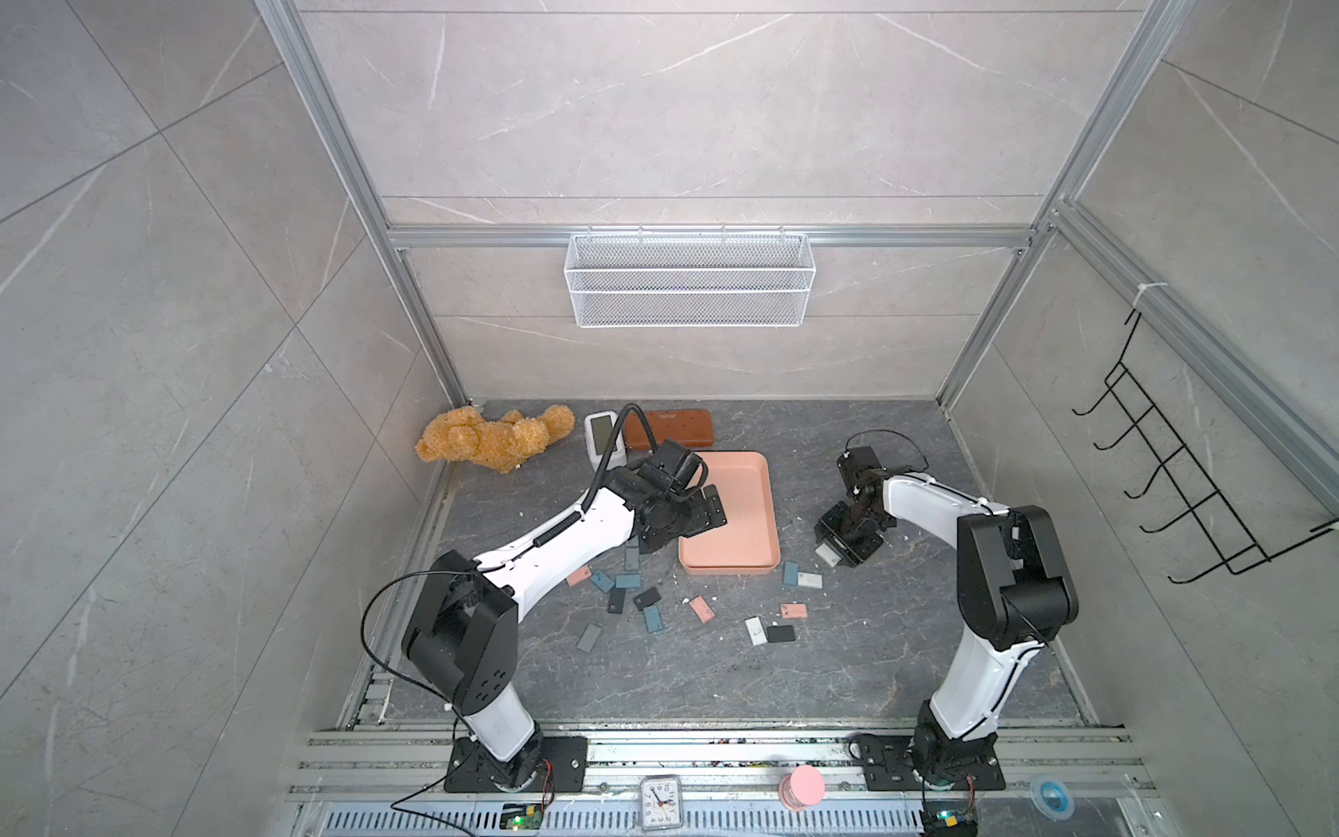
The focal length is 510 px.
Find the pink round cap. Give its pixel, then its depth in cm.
(804, 786), 65.5 cm
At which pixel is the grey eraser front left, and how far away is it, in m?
(588, 637), 0.874 m
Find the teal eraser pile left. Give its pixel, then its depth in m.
(600, 579), 0.933 m
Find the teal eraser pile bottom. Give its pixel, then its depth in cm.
(653, 620), 88.9 cm
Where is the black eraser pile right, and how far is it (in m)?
(647, 598), 0.921 m
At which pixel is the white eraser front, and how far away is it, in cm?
(754, 626), 88.1 cm
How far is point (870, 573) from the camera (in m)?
0.957
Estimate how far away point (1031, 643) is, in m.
0.540
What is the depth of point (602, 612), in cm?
90.8
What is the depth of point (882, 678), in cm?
83.7
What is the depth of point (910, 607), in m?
0.916
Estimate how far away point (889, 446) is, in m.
1.147
